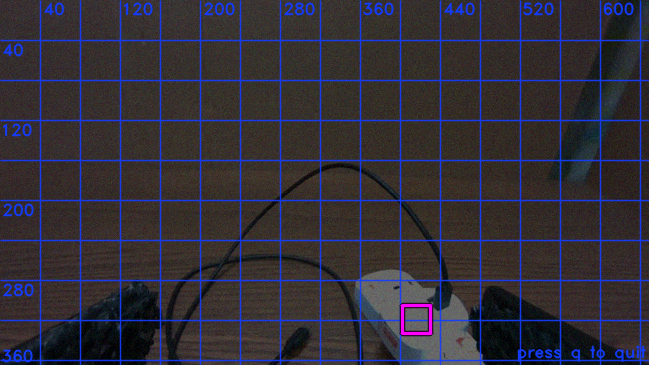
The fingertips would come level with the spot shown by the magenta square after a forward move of 0.11 m.
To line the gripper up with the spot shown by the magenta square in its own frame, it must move 0.13 m down.
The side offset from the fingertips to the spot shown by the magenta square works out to 0.07 m right.
